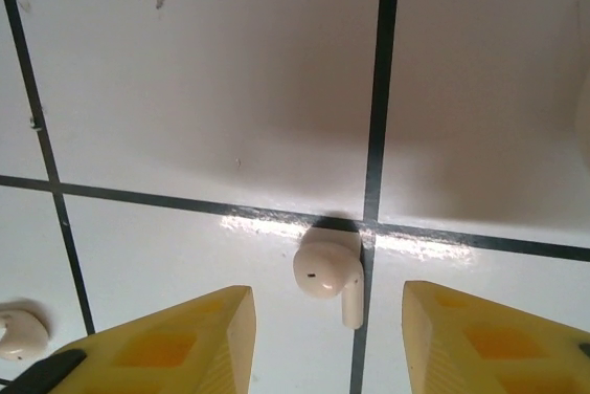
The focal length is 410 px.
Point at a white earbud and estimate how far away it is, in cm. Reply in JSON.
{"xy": [23, 342], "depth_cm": 15.0}
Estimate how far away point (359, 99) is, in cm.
10.1
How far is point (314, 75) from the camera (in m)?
0.101
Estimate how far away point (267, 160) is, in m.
0.112
